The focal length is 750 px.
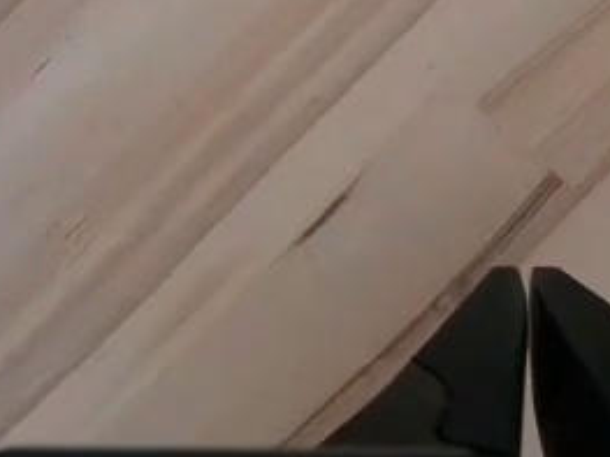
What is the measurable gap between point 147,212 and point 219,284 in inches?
1.30

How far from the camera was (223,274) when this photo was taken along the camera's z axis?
0.21 m

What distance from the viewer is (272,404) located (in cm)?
19.9

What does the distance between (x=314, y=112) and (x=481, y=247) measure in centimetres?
6.4

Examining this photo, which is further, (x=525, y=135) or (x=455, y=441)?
(x=525, y=135)

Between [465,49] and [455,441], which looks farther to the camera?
[465,49]

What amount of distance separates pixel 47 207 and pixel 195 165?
0.161 feet

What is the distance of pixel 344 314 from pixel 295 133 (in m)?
0.05

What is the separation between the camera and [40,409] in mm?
227

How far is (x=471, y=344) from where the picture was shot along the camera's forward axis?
3.06 inches

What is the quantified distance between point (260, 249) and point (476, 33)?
0.277ft

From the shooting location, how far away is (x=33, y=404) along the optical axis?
0.23m

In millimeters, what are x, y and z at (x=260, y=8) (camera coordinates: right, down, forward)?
(-13, -68, 234)

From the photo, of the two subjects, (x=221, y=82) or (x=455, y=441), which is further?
(x=221, y=82)

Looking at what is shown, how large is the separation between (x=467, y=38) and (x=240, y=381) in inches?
4.37

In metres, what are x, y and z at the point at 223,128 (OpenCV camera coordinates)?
(-0.023, -0.029, 0.227)

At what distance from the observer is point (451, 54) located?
0.672 ft

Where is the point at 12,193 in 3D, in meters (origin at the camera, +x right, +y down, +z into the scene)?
(-0.087, -0.011, 0.251)

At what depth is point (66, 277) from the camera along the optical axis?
235 millimetres

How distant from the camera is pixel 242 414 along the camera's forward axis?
0.663 feet

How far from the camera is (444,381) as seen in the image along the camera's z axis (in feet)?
0.23

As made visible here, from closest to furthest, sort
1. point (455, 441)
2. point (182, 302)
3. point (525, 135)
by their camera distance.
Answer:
point (455, 441), point (525, 135), point (182, 302)

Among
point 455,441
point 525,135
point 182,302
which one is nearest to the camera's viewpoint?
point 455,441
